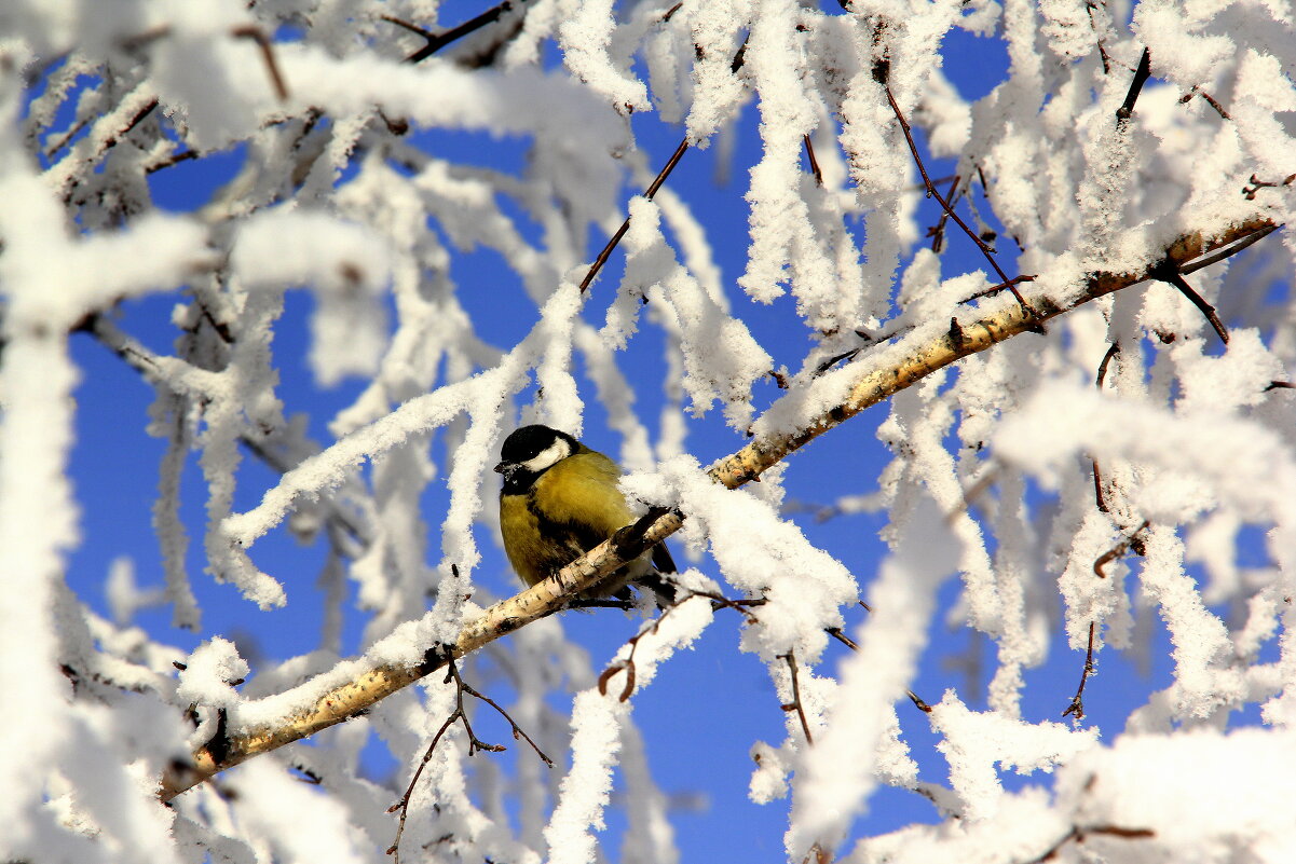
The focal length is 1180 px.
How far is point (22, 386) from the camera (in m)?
0.305
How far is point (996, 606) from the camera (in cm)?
54.6
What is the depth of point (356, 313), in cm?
30.1
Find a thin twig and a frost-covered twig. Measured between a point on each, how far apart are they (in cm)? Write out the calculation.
Thin twig: at (953, 214), depth ≈ 46.2 cm
Frost-covered twig: at (658, 526), depth ≈ 49.0 cm
Offset in the image plane ≈ 17.0 cm
Depth offset = 49.0 - 46.2 = 2.8 cm
Distance = √(offset in the image plane² + depth offset²) = √(17.0² + 2.8²) = 17.2 cm
